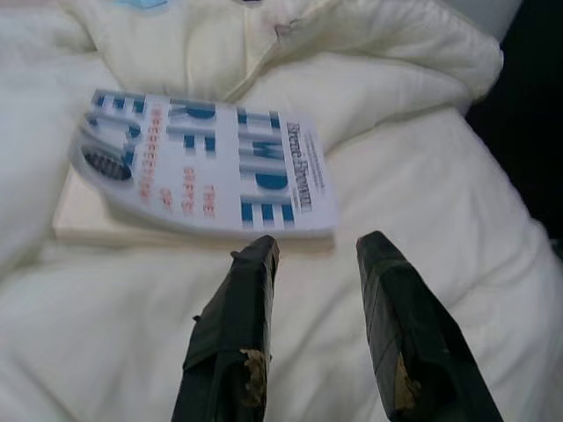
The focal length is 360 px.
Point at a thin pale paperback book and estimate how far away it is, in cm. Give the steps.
Location: (196, 167)
Endpoints: (70, 162), (325, 166)
Apparent size = √((325 - 70)² + (166 - 162)²) = 255 px
Real size ≈ 19.7 cm
Distance from the camera = focal length × real size / apparent size = 360 × 19.7 / 255 = 27.8 cm
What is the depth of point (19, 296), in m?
0.20
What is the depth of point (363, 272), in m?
0.10
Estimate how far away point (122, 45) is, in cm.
30.5
